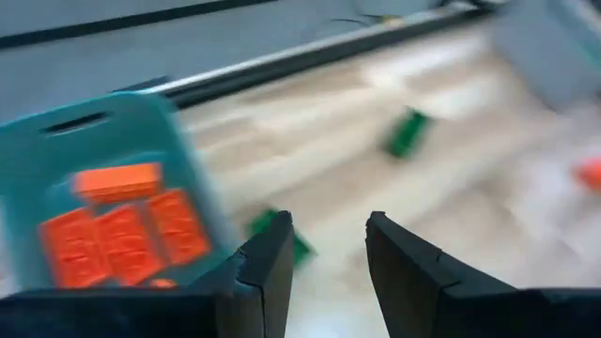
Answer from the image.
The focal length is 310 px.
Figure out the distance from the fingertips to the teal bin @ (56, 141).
26.6 centimeters

